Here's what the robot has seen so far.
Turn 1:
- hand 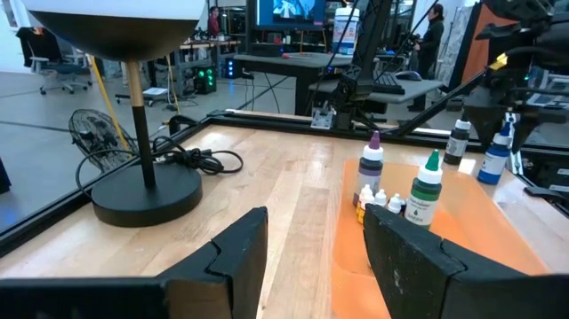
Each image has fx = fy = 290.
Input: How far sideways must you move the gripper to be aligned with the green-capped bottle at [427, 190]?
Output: 0.159 metres to the right
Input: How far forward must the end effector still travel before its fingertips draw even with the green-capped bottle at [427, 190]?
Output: About 0.219 metres
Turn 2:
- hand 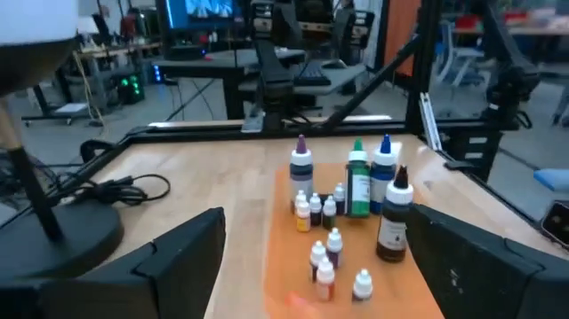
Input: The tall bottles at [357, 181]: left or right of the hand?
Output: Right
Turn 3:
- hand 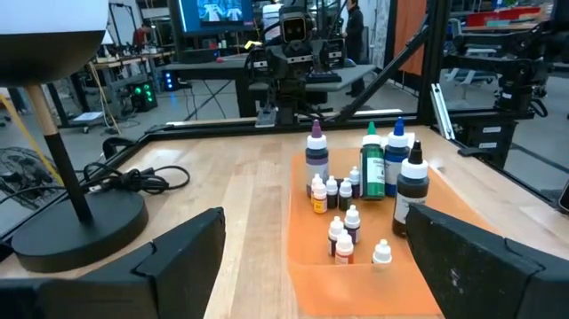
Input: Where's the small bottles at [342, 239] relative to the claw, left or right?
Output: Right
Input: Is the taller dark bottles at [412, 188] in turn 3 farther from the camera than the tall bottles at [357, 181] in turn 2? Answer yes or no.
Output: No
